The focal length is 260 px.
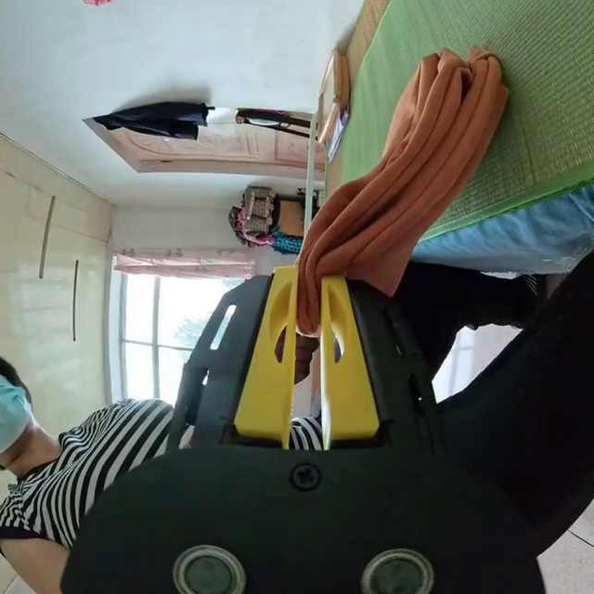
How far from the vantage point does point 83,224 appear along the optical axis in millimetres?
2611

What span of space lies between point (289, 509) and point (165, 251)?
3.828 metres

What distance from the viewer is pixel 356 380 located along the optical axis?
73mm

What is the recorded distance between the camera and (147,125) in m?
1.320

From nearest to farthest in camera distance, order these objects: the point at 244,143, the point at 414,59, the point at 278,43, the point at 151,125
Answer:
the point at 414,59 < the point at 278,43 < the point at 151,125 < the point at 244,143

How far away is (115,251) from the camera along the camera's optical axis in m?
3.226

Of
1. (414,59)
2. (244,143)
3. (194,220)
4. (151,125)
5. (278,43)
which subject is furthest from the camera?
(194,220)

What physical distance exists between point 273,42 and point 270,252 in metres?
2.719

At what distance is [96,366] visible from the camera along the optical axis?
3199mm

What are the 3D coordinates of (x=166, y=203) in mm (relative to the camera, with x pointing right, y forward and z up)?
(-1814, 3190, 1253)

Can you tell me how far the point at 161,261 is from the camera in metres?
3.346

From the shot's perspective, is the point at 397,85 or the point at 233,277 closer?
the point at 397,85

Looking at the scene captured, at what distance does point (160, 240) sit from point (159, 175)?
3.830 ft

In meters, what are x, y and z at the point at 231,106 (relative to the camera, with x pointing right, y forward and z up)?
(-0.431, 1.352, 1.200)

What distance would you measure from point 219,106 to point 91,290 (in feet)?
10.231

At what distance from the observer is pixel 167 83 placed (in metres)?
1.079

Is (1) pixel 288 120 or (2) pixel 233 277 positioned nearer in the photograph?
(1) pixel 288 120

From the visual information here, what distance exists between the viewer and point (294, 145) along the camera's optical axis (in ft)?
6.463

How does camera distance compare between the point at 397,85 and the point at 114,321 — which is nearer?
the point at 397,85

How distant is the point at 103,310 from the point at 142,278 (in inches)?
31.48

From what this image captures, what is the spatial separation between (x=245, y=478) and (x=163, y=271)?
3827 millimetres

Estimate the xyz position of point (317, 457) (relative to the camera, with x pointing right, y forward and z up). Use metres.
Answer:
(0.004, 0.051, -0.035)

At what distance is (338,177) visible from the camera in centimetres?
106.7
